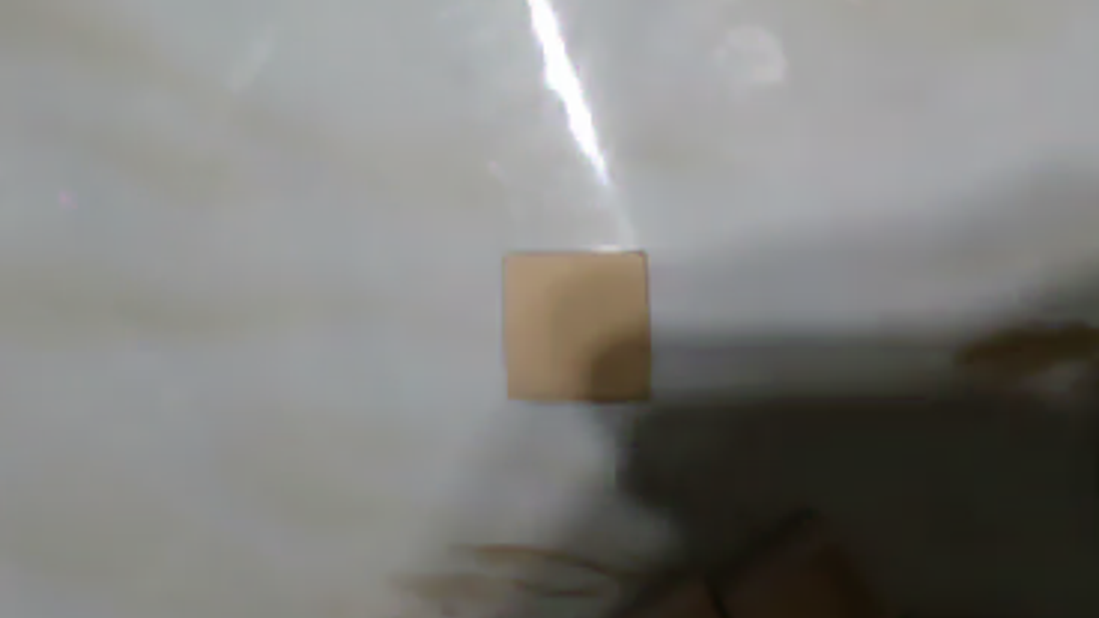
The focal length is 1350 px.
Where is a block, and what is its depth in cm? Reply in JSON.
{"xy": [574, 291], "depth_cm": 27.6}
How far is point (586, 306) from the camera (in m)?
0.28
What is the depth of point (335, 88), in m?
0.30
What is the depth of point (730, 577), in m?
0.30
